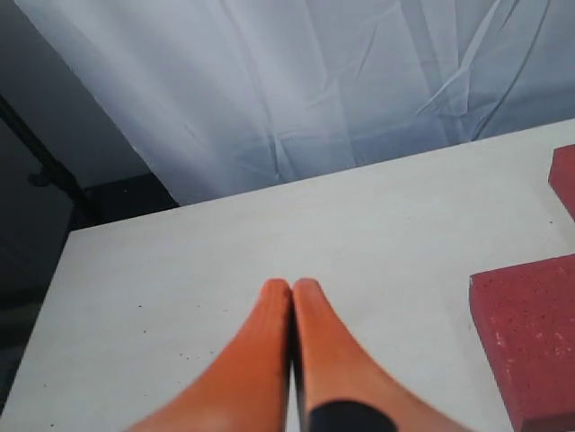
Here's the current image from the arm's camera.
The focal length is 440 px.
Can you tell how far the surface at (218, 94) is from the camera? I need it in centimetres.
56.9

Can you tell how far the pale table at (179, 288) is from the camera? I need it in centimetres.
53.3

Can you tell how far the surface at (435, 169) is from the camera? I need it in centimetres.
54.8

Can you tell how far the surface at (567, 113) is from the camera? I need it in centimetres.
60.4

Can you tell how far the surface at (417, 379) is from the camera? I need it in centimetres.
39.4

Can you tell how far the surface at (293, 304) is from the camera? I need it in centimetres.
10.0

